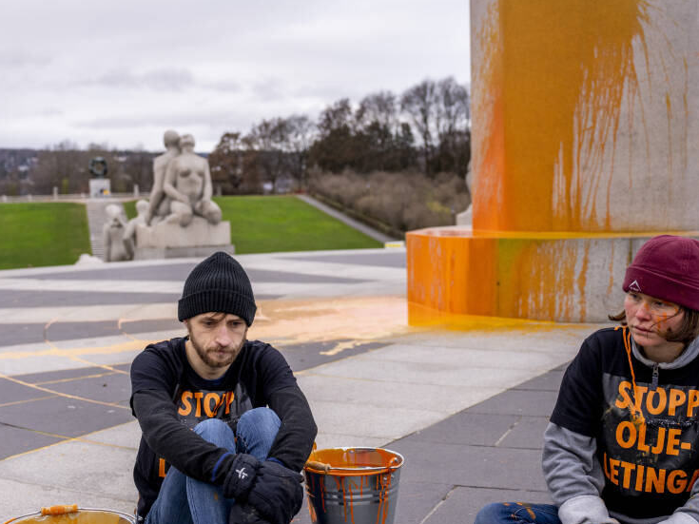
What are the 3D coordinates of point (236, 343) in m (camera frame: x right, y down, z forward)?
(-0.40, 0.29, 3.15)

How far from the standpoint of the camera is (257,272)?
1690 centimetres

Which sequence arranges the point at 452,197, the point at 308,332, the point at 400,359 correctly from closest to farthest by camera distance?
1. the point at 400,359
2. the point at 308,332
3. the point at 452,197

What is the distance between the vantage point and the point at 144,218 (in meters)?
22.9

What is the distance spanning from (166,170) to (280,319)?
43.2 ft

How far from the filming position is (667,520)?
2.84 m

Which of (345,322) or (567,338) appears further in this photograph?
(345,322)

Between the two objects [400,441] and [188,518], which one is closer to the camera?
[188,518]

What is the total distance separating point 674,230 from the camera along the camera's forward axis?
9.32 m

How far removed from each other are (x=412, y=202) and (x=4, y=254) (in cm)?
2181

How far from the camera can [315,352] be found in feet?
26.6

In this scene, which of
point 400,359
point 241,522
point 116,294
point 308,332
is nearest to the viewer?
point 241,522

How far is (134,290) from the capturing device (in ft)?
45.7

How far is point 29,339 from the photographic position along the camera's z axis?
30.0ft

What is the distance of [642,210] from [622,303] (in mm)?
959

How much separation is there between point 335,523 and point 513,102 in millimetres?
7138

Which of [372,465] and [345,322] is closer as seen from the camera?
[372,465]

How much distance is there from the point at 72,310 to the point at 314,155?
2744 inches

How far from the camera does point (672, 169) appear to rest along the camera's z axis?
9.26m

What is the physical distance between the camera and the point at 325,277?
15.4 metres

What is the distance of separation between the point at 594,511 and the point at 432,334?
6.00m

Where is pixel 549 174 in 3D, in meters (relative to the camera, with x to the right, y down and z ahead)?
(2.06, -0.90, 9.67)

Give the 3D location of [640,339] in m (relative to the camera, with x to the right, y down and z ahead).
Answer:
(0.93, 0.25, 2.97)
